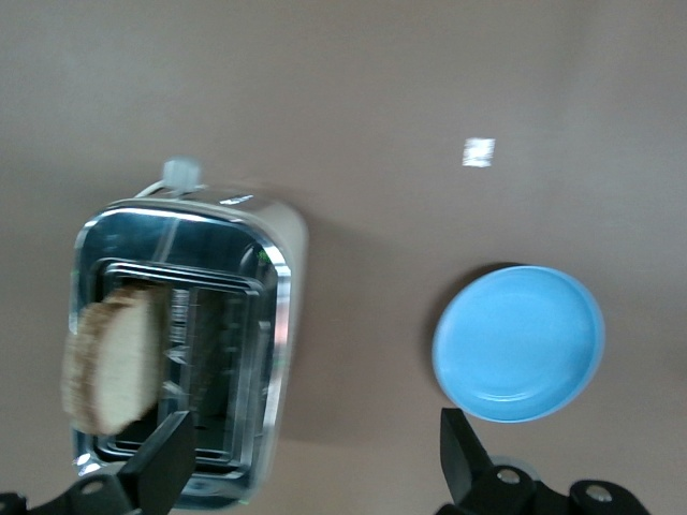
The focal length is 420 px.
Operator: Starting from the middle of the photo, should the arm slide right or left to avoid the blue plate at pixel (519, 338)?
Robot: Left.
Operator: If this photo were cut into a left photo and a right photo, which one, right or left, would the blue plate at pixel (519, 338) mostly be missing from?
Robot: Left.
